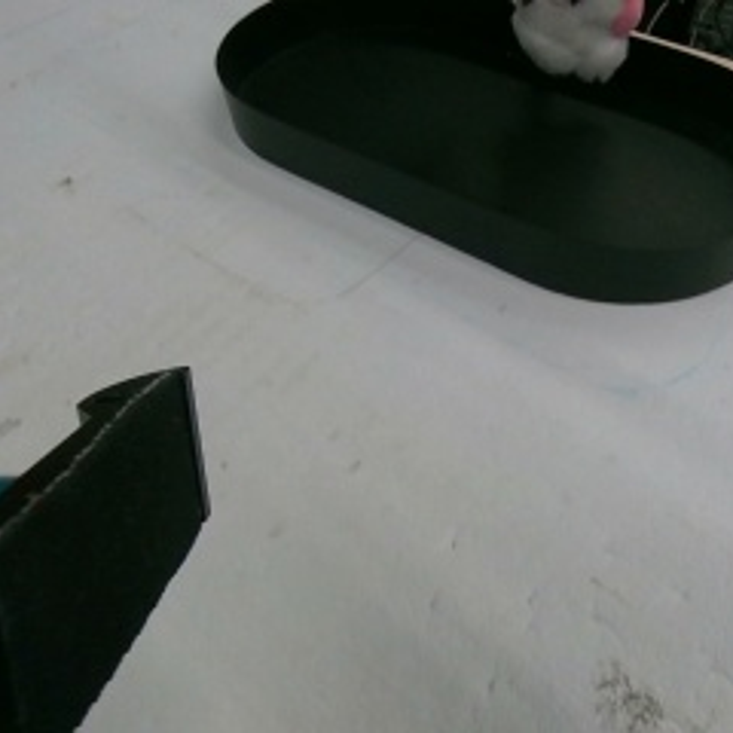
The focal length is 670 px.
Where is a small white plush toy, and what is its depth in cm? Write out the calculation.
Position in the image: (572, 35)
Opposite edges: (517, 41), (627, 41)
Apparent span = 627 - 517 = 110 px
True span ≈ 5.0 cm
Distance from the camera = focal length · true span / apparent span = 670 · 5.0 / 110 = 30.5 cm
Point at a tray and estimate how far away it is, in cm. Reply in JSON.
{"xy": [652, 267], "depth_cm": 24.6}
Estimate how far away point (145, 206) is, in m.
0.311
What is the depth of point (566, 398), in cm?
23.5
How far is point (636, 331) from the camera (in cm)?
25.3
